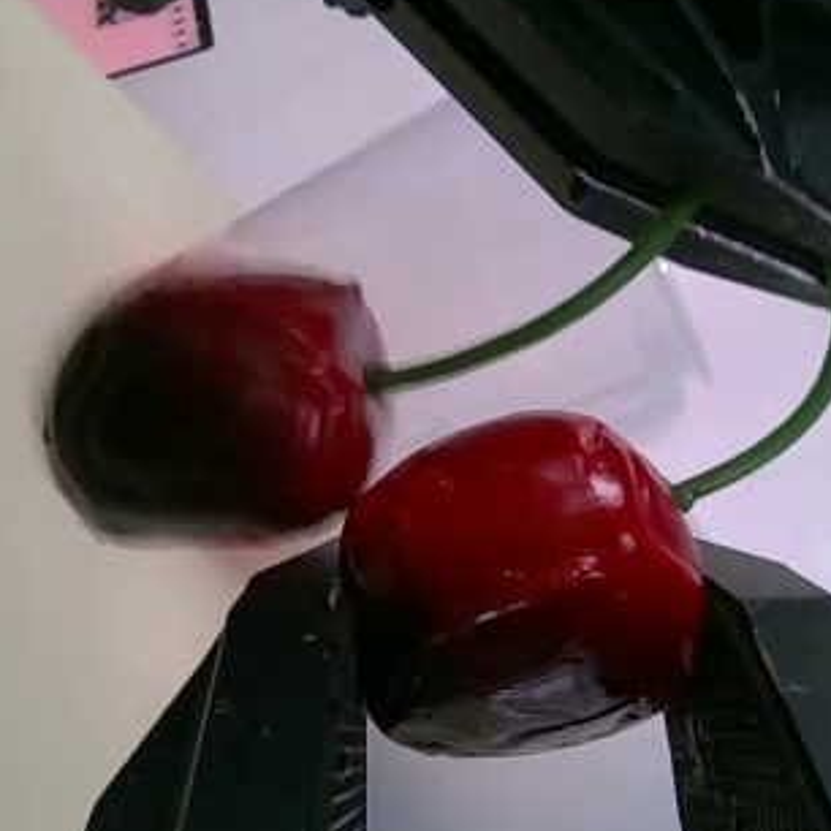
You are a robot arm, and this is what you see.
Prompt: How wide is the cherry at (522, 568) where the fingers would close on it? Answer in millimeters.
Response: ~28 mm

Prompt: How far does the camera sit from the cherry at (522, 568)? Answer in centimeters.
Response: ~7.4 cm

